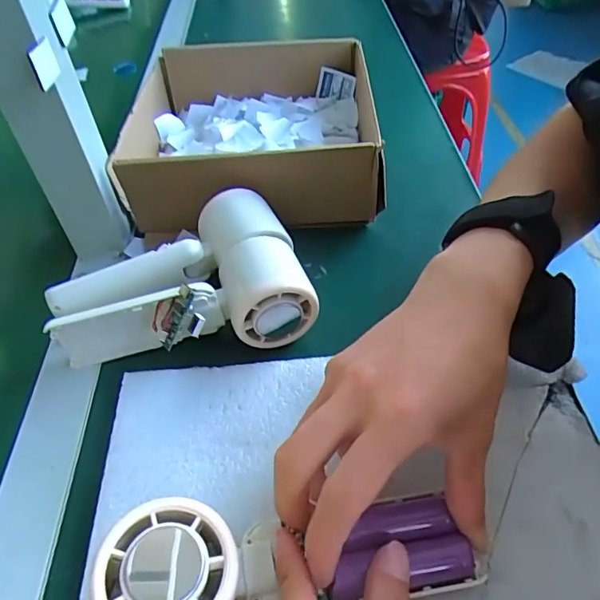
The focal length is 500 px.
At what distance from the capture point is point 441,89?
1418 millimetres

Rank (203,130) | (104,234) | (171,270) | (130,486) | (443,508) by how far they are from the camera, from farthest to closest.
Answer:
(203,130) > (104,234) > (171,270) > (130,486) > (443,508)

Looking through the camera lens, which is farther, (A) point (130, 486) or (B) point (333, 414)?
(A) point (130, 486)

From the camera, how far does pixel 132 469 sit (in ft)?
0.912

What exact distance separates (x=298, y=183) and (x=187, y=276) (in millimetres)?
111

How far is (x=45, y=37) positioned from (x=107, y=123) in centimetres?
84.0

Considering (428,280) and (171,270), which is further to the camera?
(171,270)

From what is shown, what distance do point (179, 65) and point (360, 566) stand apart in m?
0.490

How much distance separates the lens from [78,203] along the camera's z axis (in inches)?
14.79

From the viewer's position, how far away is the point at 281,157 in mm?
368

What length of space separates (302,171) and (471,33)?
1143mm

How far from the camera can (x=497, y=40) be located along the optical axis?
4.656 feet

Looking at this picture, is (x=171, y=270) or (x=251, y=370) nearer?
(x=251, y=370)

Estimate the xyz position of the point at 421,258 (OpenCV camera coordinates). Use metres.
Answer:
(0.100, -0.034, 0.413)

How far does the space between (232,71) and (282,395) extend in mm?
392

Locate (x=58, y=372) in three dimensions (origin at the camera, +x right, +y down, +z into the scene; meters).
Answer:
(-0.162, 0.048, 0.338)

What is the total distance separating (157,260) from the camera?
1.129 feet

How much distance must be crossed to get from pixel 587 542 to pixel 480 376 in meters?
0.104

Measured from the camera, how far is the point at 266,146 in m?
0.443

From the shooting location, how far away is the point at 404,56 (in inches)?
25.68

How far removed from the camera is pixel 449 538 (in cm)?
23.4

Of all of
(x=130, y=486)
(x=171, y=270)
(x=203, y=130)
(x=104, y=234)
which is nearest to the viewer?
(x=130, y=486)

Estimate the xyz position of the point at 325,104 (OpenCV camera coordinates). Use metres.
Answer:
(0.026, -0.200, 0.514)
